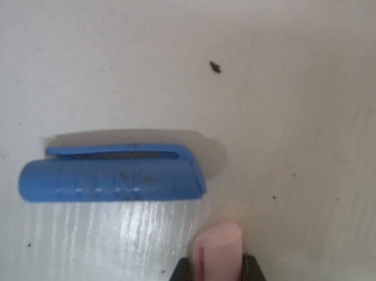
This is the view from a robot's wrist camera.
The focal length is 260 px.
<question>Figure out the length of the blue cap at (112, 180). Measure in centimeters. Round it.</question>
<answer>Looks like 6 cm.</answer>
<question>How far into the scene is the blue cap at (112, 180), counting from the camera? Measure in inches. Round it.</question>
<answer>Approximately 3 in.</answer>
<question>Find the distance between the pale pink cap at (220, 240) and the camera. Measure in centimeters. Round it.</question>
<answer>Around 9 cm.</answer>
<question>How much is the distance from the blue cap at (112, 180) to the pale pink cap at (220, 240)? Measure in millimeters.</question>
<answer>It comes to 42 mm.</answer>
